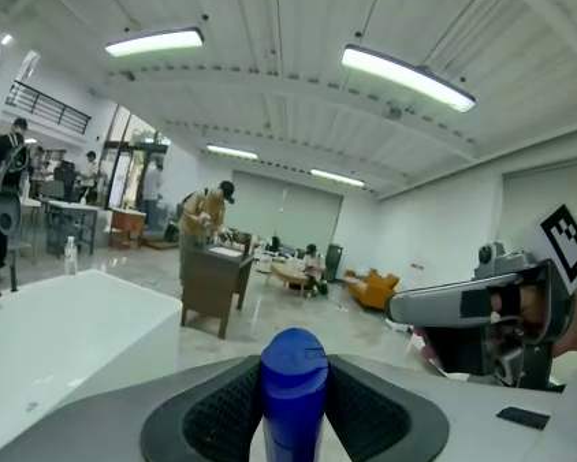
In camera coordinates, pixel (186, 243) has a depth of 2.28m.
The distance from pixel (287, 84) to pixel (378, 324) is 3.72m.
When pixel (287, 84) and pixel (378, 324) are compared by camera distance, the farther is pixel (378, 324).
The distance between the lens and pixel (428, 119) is 2.21m.
